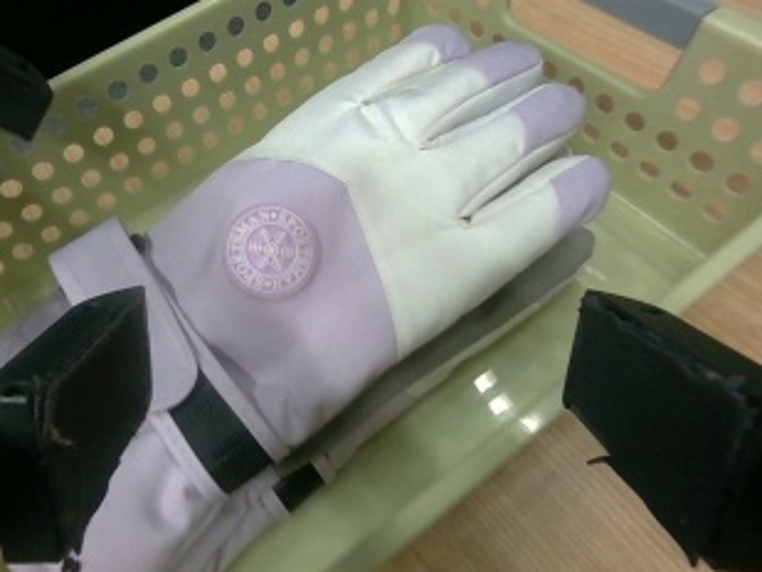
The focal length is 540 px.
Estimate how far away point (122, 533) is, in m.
0.145
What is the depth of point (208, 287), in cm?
16.9
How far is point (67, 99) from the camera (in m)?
0.217
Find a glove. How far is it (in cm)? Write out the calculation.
Position in the image: (373, 218)
Edges: (199, 185), (366, 383)
Span in the image = sqrt((366 - 199)**2 + (383 - 185)**2) = 259 px
Physical span ~ 8.8 cm
Depth = focal length * physical span / span in the image = 540 * 8.8 / 259 = 18.3 cm
